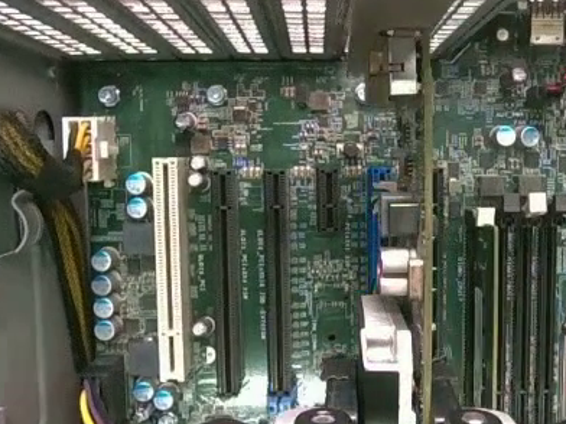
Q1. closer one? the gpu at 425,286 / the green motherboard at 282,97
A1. The gpu is closer to the camera.

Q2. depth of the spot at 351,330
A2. Maybe 0.230 meters.

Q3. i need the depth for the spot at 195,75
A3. Its depth is about 0.227 meters.

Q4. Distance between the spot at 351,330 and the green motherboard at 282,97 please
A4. I'd say 0.098 meters.

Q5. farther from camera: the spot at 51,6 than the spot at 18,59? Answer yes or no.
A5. No.

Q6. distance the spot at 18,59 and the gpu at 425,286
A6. About 0.153 meters.

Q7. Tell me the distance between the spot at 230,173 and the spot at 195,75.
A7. Close to 0.041 meters.

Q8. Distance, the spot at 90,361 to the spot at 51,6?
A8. Approximately 0.139 meters.

